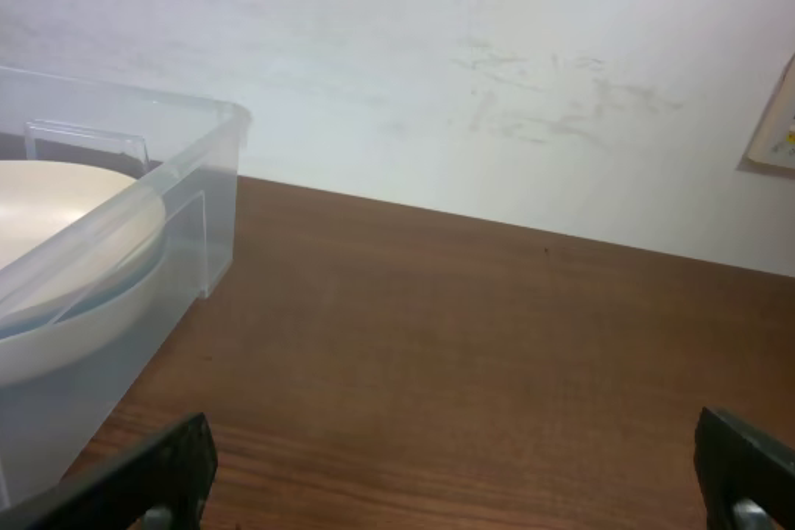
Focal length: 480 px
With 560 mm more along my pointing direction, would I still be short of the cream bowl at (65, 199)?
Nope
State the lateral offset of the cream bowl at (65, 199) with respect to the gripper tips.
Probably 293 mm to the left.
